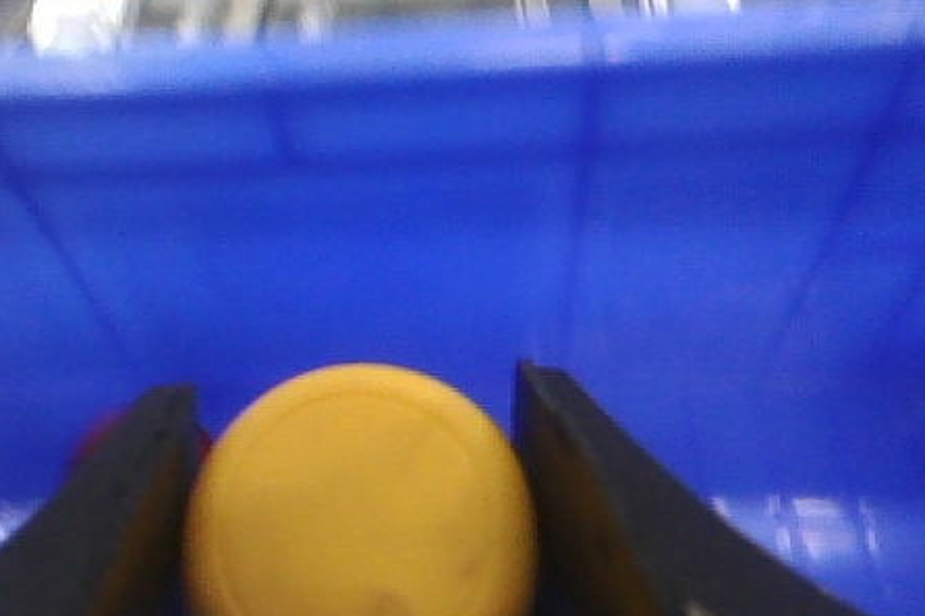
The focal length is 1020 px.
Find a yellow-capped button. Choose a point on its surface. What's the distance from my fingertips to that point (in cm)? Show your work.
Where the fingertips would meet: at (361, 455), depth: about 11.7 cm
Yellow-capped button: at (363, 525), depth: about 10.1 cm
Forward = object depth - fingertip depth = 10.1 - 11.7 = -1.6 cm
Right of the fingertips: about 0.0 cm
Down from the fingertips: about 0.2 cm
Total distance = sqrt(forward^2 + right^2 + down^2) = sqrt((-1.6)^2 + 0.0^2 + 0.2^2) = 1.6 cm
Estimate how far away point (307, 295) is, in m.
0.295
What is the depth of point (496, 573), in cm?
9.9
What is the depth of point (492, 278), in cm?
28.5
